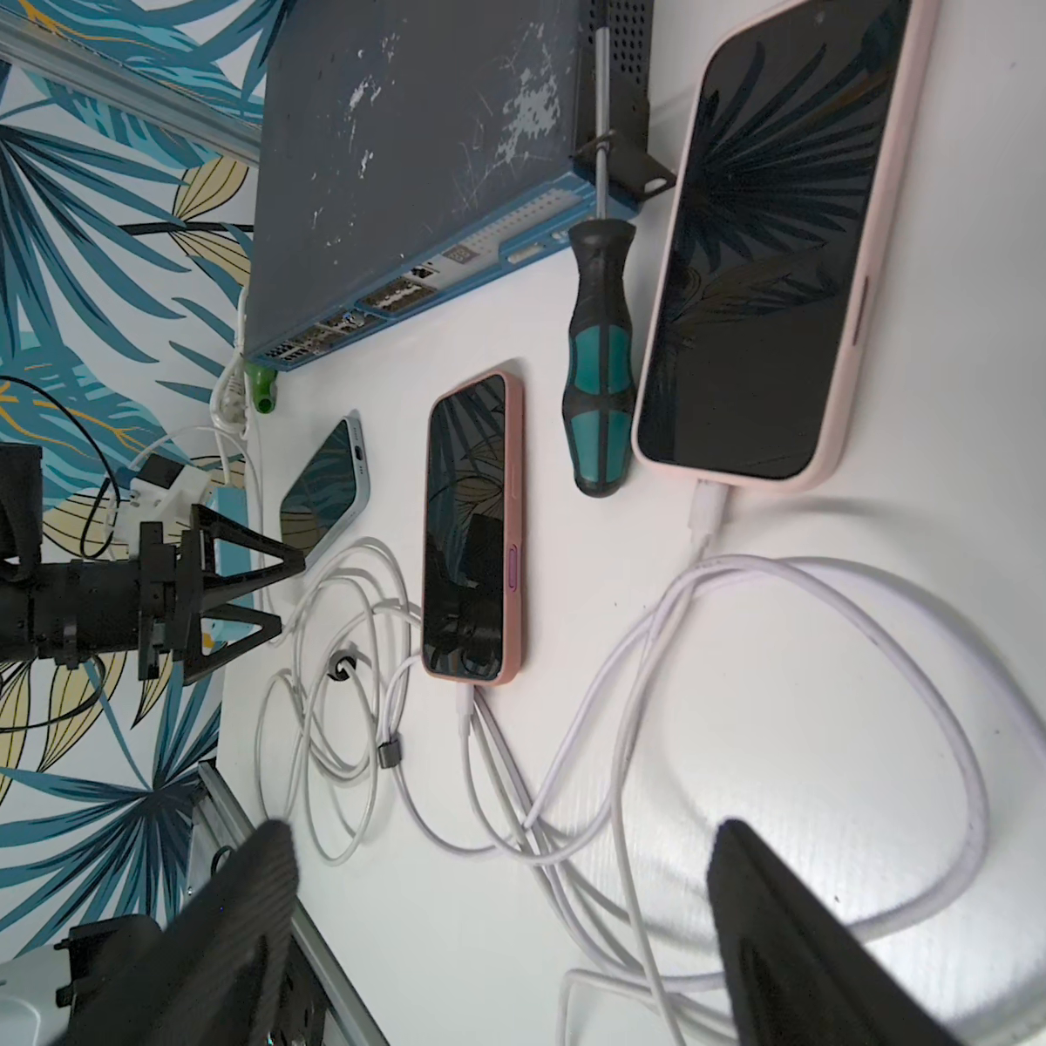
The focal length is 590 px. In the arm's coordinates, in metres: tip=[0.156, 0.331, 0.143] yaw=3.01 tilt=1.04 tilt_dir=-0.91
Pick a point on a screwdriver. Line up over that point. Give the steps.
Screwdriver: pixel (596, 404)
Where the gripper would land: (837, 752)
Offset right in the image ≈ -0.066 m
Offset up in the image ≈ 0.114 m
Image right, in the arm's axes = (cos(yaw), sin(yaw)) = (cos(3.01), sin(3.01)) = (-0.991, 0.131)
Image up, in the arm's axes = (-sin(yaw), cos(yaw)) = (-0.131, -0.991)
Move = offset right × image right + offset up × image up = -0.066 × (-0.991, 0.131) + 0.114 × (-0.131, -0.991) = (0.050, -0.122) m
New position = tip + move = (0.156, 0.331) + (0.050, -0.122) = (0.206, 0.209) m
Distance to move = √(0.050² + (-0.122)²) = 0.132 m
Already lined up (within 0.02 m)? 0.132 ≥ 0.02, so no
